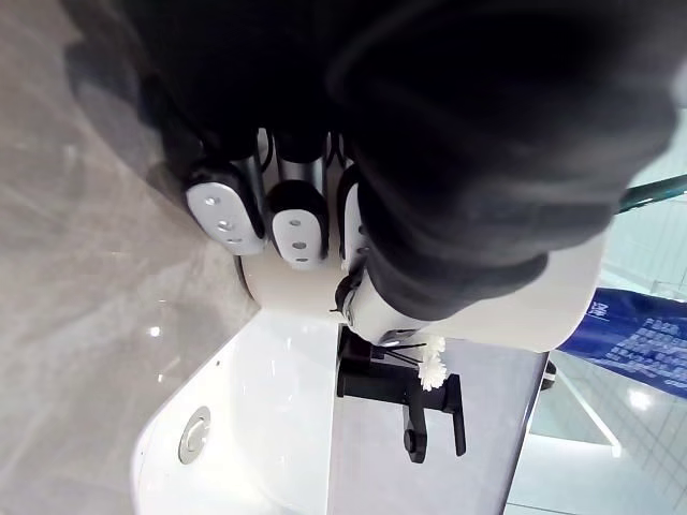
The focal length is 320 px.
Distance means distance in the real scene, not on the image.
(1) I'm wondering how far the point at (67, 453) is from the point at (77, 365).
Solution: Approx. 2.0 cm
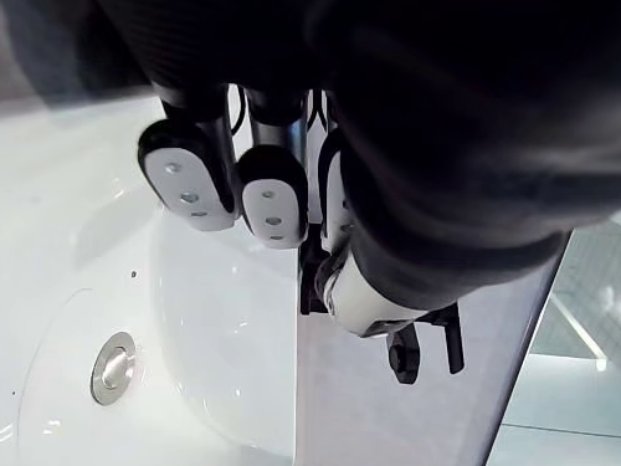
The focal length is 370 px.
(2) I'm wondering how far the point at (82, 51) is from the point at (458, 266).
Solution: Approx. 15.2 cm
